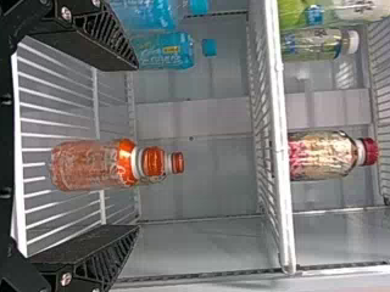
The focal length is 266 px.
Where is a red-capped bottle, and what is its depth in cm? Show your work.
Position in the image: (326, 156)
Opposite edges: (332, 130), (335, 176)
Apparent span = √((335 - 332)² + (176 - 130)²) = 46 px
True span ≈ 5.9 cm
Depth = focal length × true span / apparent span = 266 × 5.9 / 46 = 34.1 cm
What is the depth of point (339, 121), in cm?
61.6
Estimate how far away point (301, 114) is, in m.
0.616
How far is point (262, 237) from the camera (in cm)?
45.2
